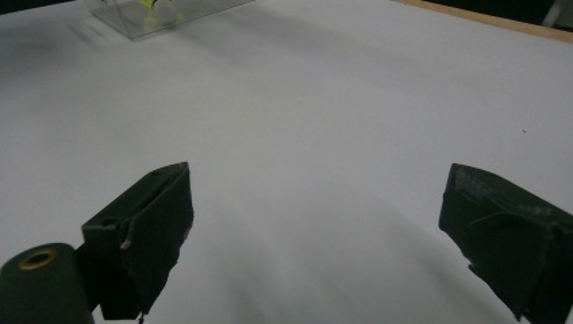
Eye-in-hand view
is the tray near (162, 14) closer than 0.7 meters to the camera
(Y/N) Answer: Y.
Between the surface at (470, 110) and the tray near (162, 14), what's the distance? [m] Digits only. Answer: 0.361
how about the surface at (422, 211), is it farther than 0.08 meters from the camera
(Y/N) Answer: Y.
